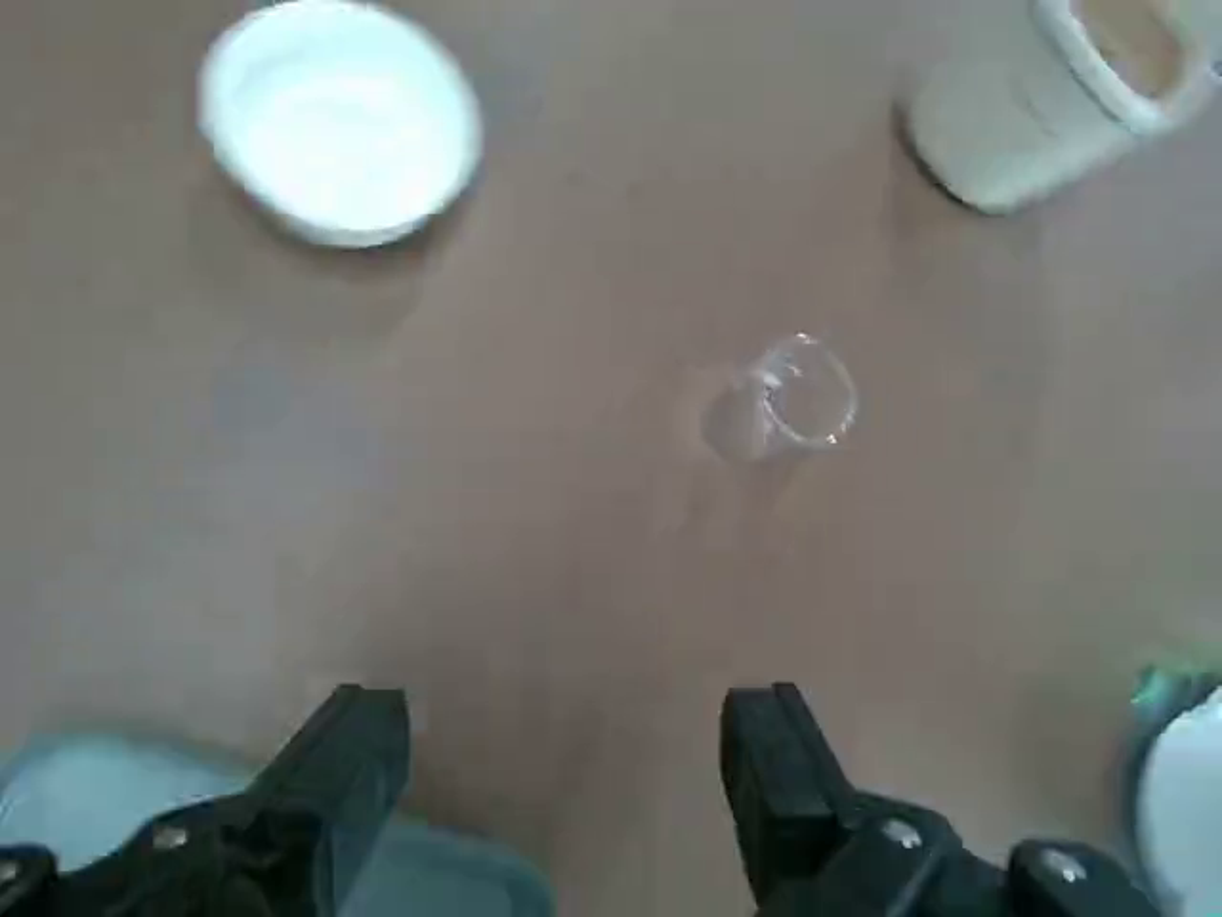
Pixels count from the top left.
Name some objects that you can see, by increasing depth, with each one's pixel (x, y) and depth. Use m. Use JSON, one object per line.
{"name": "light blue tray", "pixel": [79, 797], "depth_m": 0.296}
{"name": "white bowl", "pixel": [346, 121], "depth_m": 0.389}
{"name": "white container", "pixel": [1058, 90], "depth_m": 0.442}
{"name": "clear plastic cup", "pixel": [799, 398], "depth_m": 0.470}

